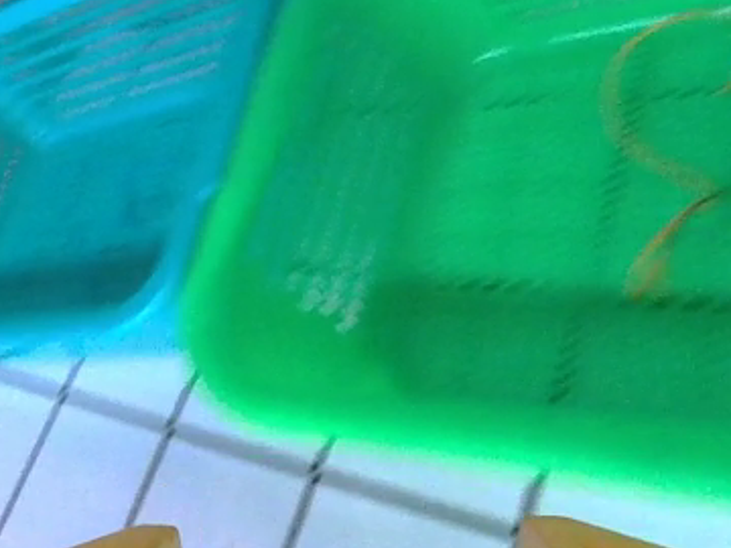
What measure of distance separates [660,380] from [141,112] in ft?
1.352

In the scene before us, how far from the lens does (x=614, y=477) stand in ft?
0.648

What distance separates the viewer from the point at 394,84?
388 mm

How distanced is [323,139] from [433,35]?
0.278 feet

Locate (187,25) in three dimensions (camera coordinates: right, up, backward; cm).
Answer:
(-11.4, 15.9, -50.6)

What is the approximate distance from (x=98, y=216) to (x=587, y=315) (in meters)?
0.352

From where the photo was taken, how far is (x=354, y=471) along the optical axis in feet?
1.146

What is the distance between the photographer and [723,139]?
328 mm

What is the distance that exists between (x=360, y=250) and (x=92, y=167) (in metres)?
0.292

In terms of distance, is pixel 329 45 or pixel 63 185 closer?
pixel 329 45

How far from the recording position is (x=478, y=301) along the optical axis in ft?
1.160

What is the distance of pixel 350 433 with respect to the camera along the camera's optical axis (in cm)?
24.4

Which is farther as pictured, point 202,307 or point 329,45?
point 329,45

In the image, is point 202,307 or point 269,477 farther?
point 269,477

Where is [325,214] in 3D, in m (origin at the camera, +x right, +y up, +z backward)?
(-0.018, 0.026, -0.355)

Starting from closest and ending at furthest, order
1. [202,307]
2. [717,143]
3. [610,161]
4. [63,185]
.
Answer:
1. [202,307]
2. [717,143]
3. [610,161]
4. [63,185]

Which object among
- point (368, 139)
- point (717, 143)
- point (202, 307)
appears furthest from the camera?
point (368, 139)

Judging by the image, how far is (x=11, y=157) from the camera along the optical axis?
0.614 meters

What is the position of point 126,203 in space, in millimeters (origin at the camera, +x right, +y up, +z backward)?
(-160, 47, -529)

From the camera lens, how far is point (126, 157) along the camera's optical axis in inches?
21.89

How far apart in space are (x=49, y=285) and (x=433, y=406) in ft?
1.243

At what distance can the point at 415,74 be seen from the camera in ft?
1.296

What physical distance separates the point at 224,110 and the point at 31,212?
0.311 m
